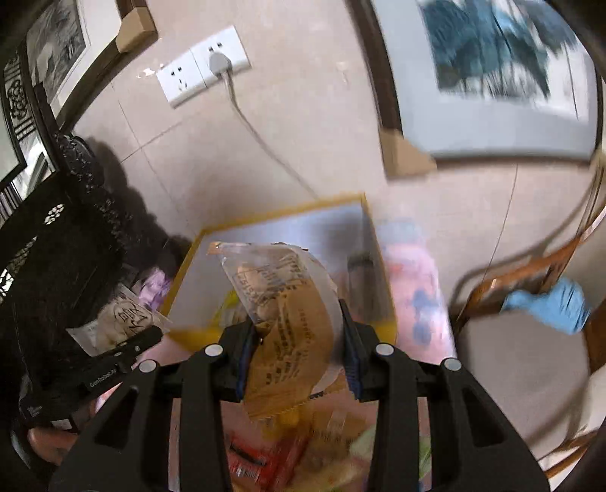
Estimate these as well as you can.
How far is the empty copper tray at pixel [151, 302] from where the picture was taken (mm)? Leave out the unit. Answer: Empty copper tray not visible
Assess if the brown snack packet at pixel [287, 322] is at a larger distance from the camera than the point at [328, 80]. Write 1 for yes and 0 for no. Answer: 0
